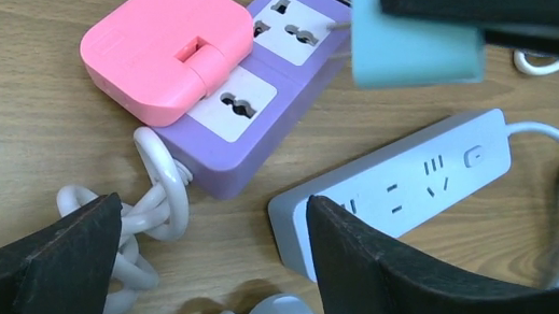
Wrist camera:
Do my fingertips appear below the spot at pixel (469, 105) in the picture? Yes.
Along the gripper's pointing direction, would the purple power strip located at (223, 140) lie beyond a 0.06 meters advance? No.
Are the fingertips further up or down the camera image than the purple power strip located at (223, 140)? Down.
